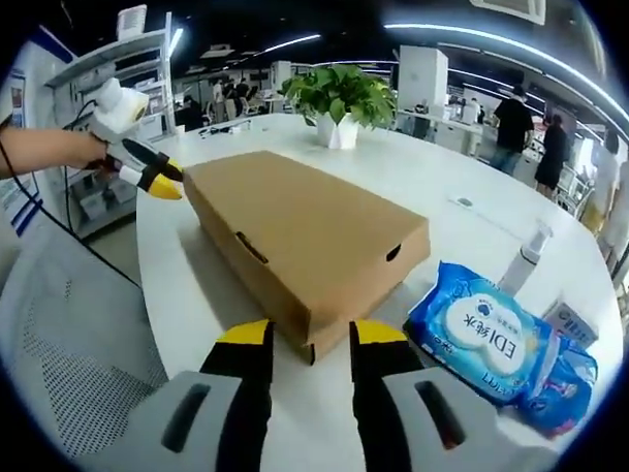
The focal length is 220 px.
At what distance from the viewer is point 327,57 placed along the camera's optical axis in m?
4.55

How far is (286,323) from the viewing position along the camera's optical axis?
0.440 ft

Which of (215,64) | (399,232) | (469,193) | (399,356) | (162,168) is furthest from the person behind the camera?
(215,64)

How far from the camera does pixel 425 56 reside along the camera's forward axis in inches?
128.57

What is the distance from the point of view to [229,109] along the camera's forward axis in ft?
14.51

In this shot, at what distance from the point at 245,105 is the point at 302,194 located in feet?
18.48

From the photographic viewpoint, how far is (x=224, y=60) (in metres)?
4.27

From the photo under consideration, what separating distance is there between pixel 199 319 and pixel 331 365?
14.4cm

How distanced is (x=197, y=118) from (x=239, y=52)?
4041 mm

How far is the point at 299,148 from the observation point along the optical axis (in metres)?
0.70

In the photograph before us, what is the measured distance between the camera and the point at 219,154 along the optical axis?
67.9 centimetres

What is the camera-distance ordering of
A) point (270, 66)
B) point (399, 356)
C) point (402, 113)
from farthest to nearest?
point (270, 66) → point (402, 113) → point (399, 356)

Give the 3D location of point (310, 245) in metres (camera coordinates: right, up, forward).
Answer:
(-0.003, -0.006, 0.149)

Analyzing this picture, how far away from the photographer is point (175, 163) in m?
0.28

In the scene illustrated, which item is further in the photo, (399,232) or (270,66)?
(270,66)

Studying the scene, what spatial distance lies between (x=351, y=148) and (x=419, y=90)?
499.2 cm

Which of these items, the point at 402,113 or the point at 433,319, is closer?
the point at 433,319

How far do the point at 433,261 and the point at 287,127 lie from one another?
1.02 metres

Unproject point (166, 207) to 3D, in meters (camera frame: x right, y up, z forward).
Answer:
(-0.320, 0.060, 0.391)

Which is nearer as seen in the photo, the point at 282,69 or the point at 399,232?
the point at 399,232

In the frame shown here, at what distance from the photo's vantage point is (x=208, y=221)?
0.21m

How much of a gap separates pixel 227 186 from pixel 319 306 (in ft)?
0.56

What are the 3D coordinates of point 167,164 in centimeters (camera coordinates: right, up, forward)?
(-22.9, 10.9, 27.1)
